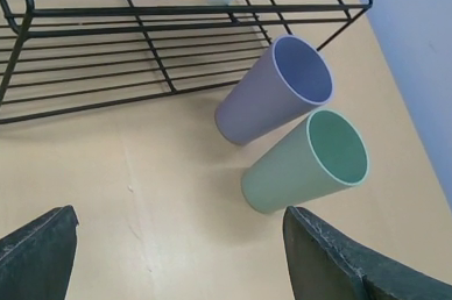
Suppose the green cup was the goal and the gripper had been traveling to the left as the camera sees it. Has it stopped short or overshot?
Answer: Overshot.
Which way, right or left, is the correct direction to pan the camera to centre the green cup?
Answer: Right.
